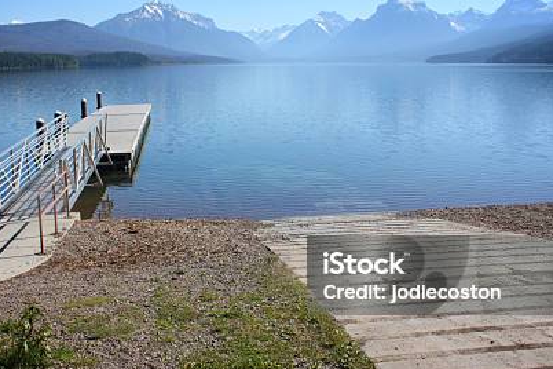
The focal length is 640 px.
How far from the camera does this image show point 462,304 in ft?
26.3

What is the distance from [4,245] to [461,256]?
8.05 m

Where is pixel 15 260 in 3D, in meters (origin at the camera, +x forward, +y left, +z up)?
(10.58, 4.45, -1.31)

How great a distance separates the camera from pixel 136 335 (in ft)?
23.1

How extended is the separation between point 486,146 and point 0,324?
29.7m

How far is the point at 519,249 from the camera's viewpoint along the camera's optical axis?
10.6 meters

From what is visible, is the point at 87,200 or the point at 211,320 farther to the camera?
the point at 87,200

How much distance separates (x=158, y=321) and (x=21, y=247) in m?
5.20

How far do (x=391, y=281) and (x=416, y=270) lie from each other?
2.20 ft

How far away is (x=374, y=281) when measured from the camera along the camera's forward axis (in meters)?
9.01

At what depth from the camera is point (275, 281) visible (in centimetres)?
912

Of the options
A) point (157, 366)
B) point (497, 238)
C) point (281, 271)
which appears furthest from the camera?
point (497, 238)

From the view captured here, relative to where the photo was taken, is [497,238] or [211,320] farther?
[497,238]

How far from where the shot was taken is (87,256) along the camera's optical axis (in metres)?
11.0

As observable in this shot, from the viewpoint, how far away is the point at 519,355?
259 inches

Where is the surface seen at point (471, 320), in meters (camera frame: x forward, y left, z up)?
(7.52, -2.24, -1.56)

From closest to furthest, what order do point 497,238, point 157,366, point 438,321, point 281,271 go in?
1. point 157,366
2. point 438,321
3. point 281,271
4. point 497,238

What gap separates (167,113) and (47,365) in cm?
4725

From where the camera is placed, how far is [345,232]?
12476 millimetres

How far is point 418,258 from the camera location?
33.2 feet

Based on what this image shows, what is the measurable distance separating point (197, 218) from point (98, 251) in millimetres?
6615

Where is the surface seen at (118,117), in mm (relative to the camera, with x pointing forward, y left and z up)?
(39773, 10007, 4237)
